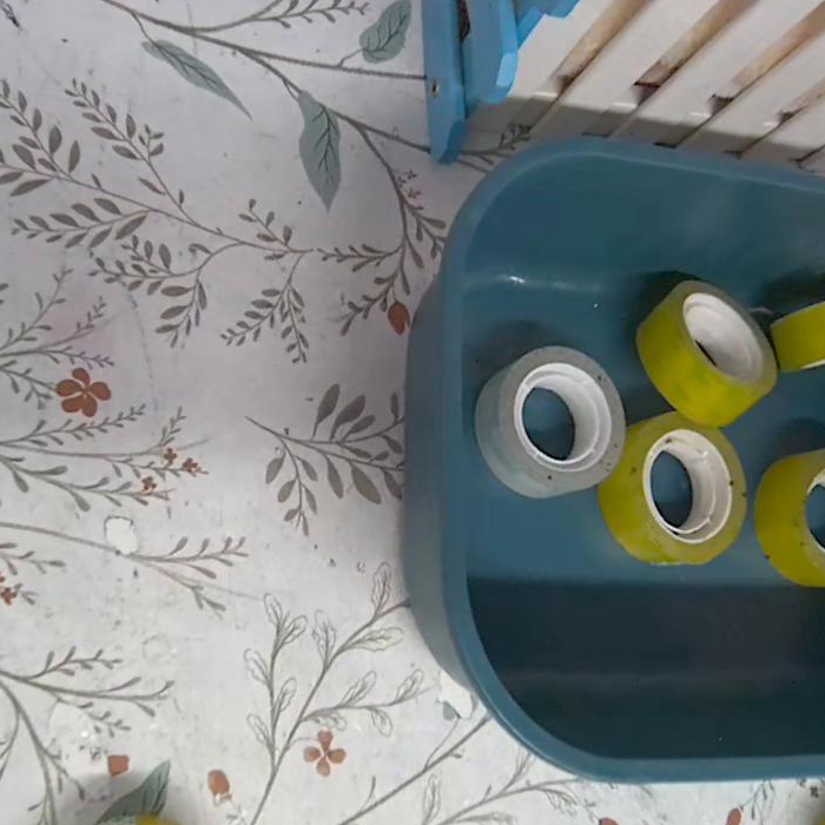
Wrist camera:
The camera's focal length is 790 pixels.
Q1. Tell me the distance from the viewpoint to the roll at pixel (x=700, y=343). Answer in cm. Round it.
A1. 30 centimeters

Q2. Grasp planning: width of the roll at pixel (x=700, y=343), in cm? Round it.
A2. 5 centimeters

